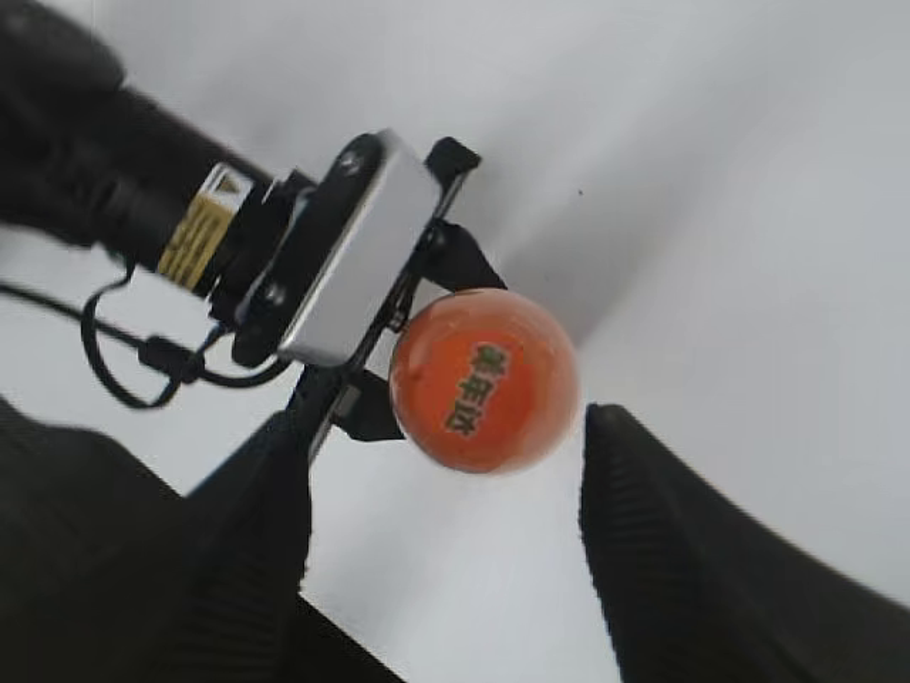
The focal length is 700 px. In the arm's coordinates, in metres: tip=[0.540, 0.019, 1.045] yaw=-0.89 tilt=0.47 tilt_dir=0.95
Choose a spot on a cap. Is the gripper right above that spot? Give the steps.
Cap: at (484, 379)
Going straight down, the gripper lands at: (472, 428)
Error right in the picture ~ 0.003 m
Error up in the picture ~ 0.012 m
Picture right, in the arm's axes = (cos(yaw), sin(yaw)) = (cos(-0.89), sin(-0.89)) = (0.629, -0.777)
Picture up, in the arm's axes = (-sin(yaw), cos(yaw)) = (0.777, 0.629)
Move = error right * picture right + error up * picture up = 0.003 * (0.629, -0.777) + 0.012 * (0.777, 0.629) = (0.011, 0.005) m
Target = tip + move = (0.540, 0.019) + (0.011, 0.005) = (0.551, 0.024) m
Length of the move = sqrt(0.011**2 + 0.005**2) = 0.012 m
Lined up (within 0.02 m)? 0.012 < 0.02, so yes
